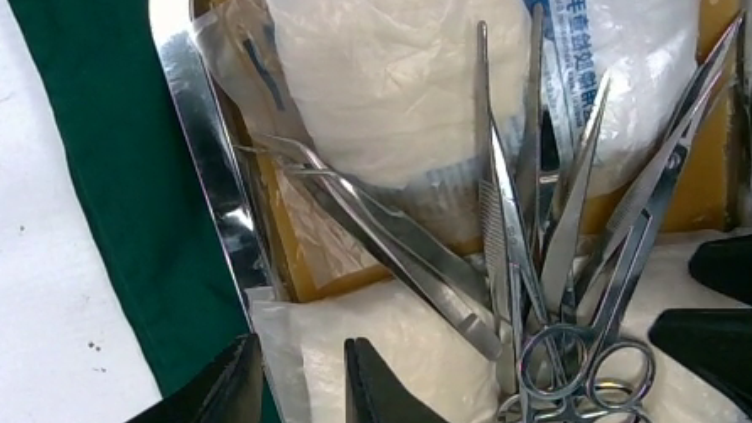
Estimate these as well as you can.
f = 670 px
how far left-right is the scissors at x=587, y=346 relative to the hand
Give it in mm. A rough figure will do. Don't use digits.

Right by ninety-six millimetres

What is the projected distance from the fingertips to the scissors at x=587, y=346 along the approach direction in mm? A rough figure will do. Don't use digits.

Forty-seven millimetres

